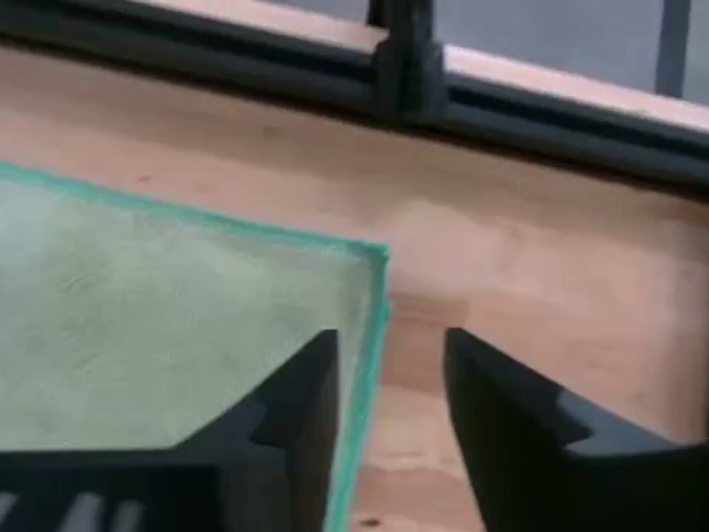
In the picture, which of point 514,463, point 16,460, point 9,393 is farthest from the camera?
point 9,393

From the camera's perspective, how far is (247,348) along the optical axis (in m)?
0.17

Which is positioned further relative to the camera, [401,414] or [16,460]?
[401,414]

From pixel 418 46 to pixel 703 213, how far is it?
0.457 feet

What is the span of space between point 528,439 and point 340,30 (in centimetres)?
18.4

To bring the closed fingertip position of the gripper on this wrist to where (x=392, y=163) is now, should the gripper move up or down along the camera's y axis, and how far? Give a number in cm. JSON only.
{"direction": "up", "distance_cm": 6.0}

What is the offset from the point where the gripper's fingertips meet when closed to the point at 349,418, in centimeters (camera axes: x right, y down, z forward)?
(-1.2, 3.7, 6.5)

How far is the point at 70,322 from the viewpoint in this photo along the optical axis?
172 mm

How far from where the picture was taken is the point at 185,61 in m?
0.18

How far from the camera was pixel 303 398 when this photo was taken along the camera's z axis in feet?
0.24

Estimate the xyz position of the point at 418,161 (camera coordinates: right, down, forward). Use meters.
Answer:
(0.026, -0.042, 0.194)

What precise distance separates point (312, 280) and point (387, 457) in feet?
0.23

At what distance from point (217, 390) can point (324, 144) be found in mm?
103

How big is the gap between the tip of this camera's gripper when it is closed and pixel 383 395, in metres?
0.07

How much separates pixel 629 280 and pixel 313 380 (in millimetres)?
165

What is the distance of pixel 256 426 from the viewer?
0.06 meters

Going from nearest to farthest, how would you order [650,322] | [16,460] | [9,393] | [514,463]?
[16,460]
[514,463]
[9,393]
[650,322]

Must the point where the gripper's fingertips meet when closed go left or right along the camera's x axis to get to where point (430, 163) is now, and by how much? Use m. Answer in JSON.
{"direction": "right", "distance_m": 0.021}

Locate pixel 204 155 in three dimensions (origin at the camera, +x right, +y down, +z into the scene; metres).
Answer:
(-0.059, -0.043, 0.187)

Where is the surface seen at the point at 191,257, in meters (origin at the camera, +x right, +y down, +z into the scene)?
(-0.061, -0.003, 0.179)

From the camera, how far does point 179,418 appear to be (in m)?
0.17

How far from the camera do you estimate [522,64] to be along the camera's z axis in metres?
0.20

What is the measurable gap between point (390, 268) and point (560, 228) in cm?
7.2

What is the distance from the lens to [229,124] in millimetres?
190

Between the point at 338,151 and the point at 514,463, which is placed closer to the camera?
the point at 514,463

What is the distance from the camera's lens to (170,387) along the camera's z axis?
171 mm

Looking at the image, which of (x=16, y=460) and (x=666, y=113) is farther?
(x=666, y=113)
